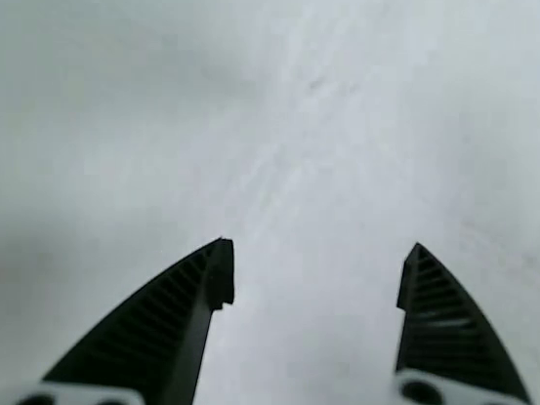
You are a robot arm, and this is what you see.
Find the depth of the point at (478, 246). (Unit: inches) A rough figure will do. 9 in
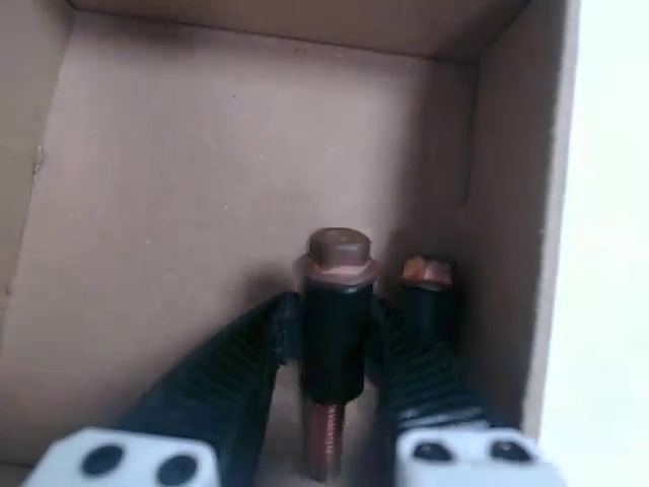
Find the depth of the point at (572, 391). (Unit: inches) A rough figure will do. 6 in
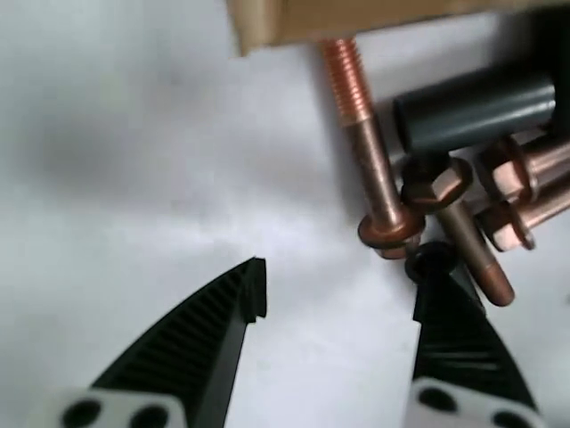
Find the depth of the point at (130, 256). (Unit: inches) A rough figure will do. 6 in
